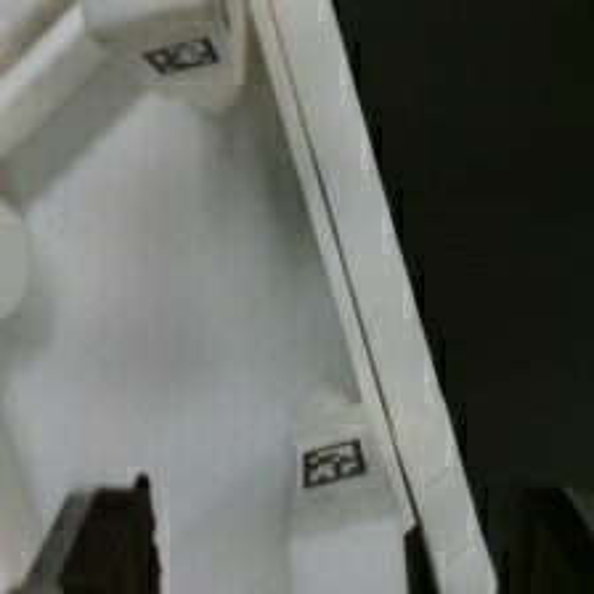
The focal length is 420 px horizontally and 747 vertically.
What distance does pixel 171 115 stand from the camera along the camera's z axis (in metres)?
0.19

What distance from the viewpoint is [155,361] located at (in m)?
0.20

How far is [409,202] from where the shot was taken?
0.632 ft

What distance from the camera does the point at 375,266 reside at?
16.7 centimetres

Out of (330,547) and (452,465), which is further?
(452,465)

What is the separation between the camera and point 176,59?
13.0cm

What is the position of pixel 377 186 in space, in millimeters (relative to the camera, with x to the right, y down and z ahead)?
(30, -23, 164)

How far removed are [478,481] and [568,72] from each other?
4.45 inches

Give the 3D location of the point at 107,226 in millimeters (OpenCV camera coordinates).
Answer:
(-89, -17, 192)

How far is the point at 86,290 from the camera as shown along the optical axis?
0.637 feet

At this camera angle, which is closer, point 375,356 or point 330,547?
point 330,547

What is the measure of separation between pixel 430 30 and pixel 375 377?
0.09 m

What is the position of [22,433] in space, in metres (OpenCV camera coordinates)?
(-0.132, 0.038, 0.198)

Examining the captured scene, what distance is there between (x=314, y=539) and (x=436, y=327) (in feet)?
0.36

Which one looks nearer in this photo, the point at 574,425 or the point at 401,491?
the point at 401,491

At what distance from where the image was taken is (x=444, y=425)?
0.17 meters

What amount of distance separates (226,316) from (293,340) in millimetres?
32

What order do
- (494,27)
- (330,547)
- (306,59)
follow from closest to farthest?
(330,547) < (306,59) < (494,27)

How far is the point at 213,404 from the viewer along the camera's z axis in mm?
198

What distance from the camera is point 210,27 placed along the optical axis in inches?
4.66

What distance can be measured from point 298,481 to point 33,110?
0.475ft

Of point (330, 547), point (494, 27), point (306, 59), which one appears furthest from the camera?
point (494, 27)

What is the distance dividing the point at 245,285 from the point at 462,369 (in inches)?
4.12
